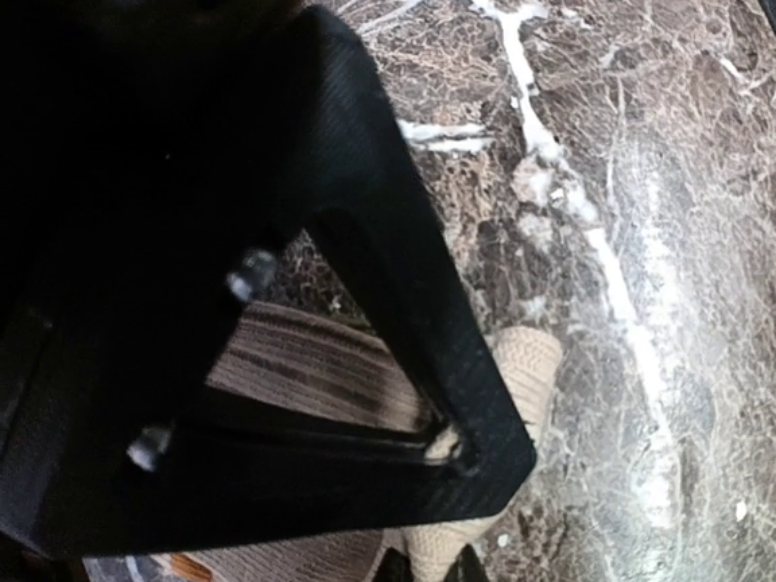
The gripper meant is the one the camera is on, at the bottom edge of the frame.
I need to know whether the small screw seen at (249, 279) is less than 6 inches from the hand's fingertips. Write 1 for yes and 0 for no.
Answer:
1
